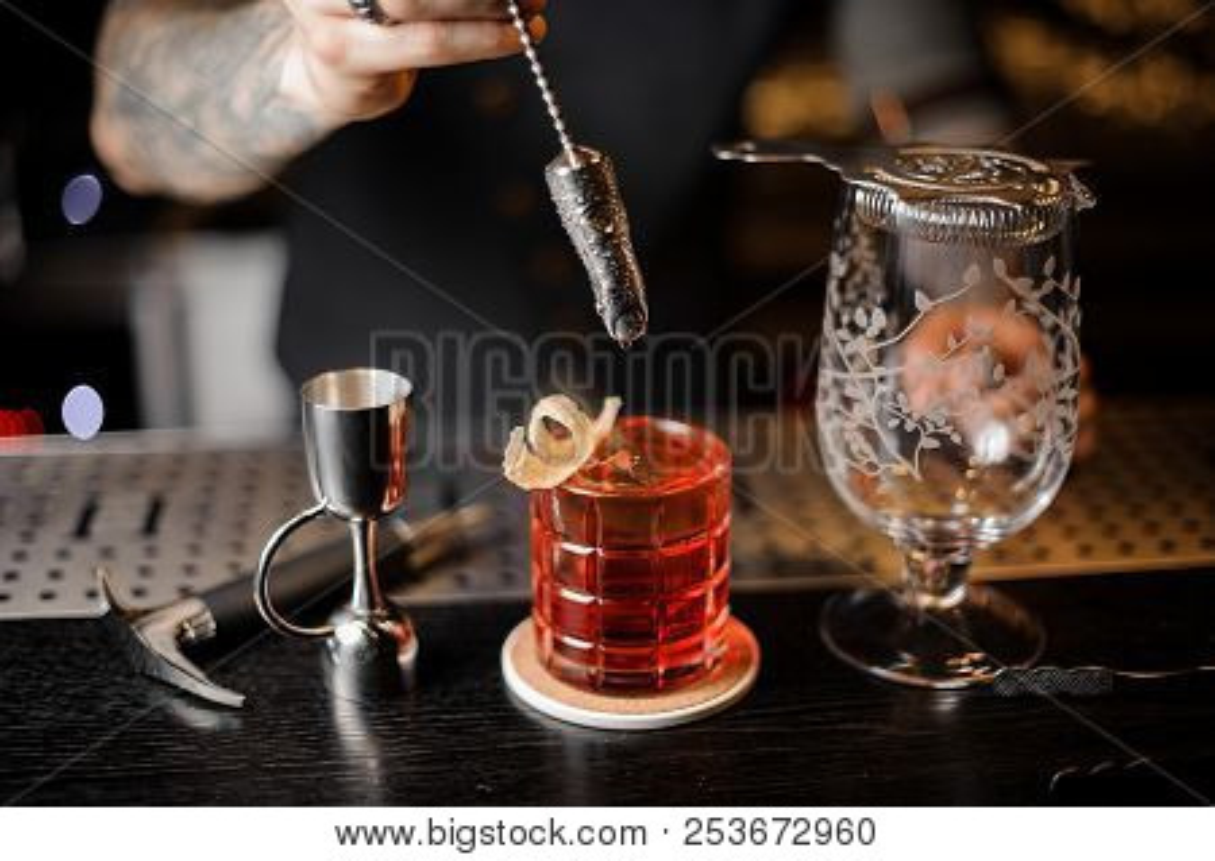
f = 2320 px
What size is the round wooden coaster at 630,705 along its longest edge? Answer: 9.6 cm
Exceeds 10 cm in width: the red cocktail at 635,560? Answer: no
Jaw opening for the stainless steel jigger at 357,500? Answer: 5.1 cm
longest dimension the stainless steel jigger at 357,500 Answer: 12.3 cm
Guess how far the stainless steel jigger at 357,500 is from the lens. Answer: 89.6 cm
